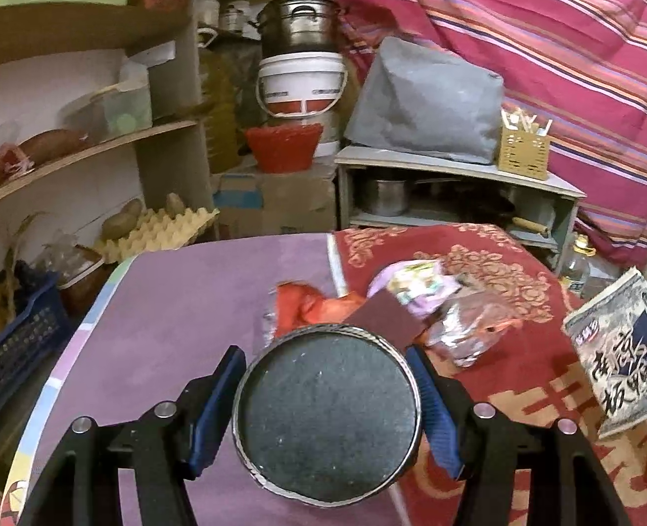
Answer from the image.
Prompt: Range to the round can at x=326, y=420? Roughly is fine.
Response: Maybe 8 cm.

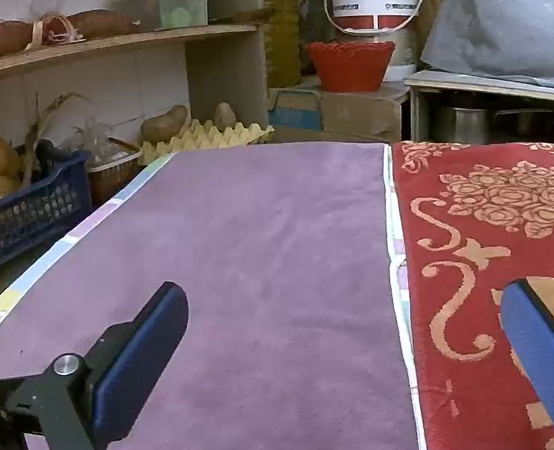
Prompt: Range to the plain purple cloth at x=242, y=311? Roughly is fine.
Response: Maybe 28 cm.

